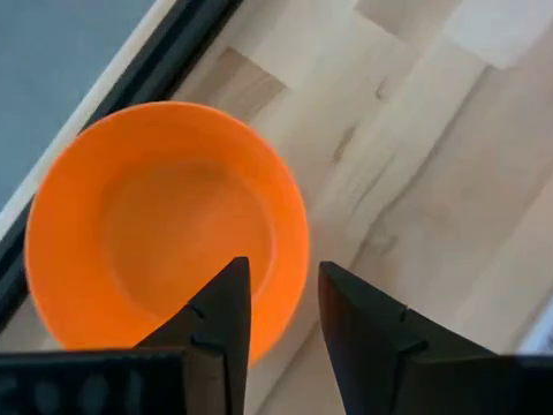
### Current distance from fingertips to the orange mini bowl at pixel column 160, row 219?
10.8 centimeters

